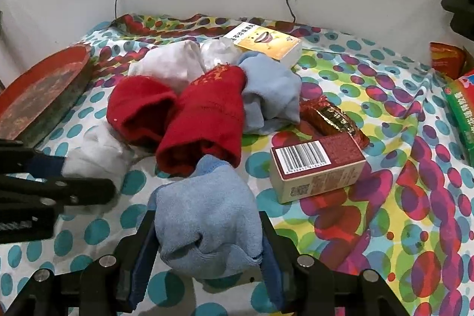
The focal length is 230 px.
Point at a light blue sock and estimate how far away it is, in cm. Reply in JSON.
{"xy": [207, 223], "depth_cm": 9.4}
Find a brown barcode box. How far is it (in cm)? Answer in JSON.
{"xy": [326, 164], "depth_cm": 12.8}
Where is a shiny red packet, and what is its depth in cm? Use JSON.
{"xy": [318, 111], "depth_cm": 17.4}
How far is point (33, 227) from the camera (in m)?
0.08
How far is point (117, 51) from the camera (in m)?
0.36
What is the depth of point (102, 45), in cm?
37.5
